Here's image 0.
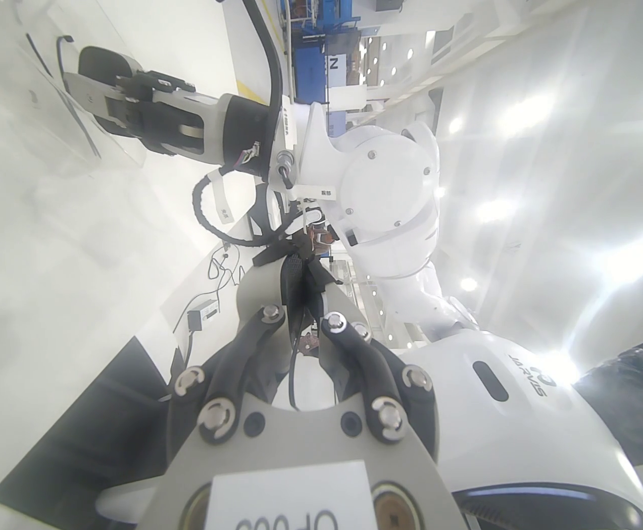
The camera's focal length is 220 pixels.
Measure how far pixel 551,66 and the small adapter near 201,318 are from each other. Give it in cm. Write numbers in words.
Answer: Five hundred seventy-seven centimetres
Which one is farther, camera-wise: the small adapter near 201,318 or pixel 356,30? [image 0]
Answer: Pixel 356,30
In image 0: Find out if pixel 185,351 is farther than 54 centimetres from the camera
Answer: Yes
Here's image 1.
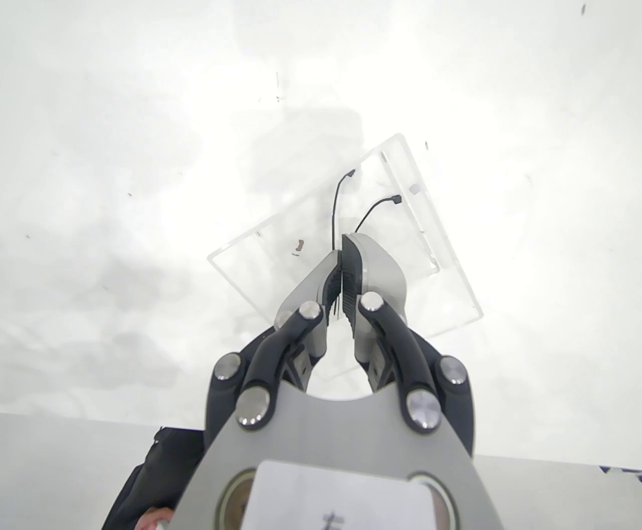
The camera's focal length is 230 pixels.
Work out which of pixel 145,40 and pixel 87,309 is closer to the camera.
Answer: Pixel 145,40
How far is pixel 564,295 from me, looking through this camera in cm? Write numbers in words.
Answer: Fifteen centimetres
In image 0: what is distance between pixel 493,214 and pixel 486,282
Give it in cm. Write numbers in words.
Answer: One hundred thirty-three centimetres
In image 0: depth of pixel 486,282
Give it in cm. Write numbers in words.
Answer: Four hundred sixty-nine centimetres
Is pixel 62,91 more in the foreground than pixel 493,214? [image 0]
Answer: Yes
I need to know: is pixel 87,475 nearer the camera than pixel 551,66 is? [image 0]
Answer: Yes
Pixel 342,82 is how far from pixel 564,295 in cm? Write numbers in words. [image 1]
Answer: Nineteen centimetres
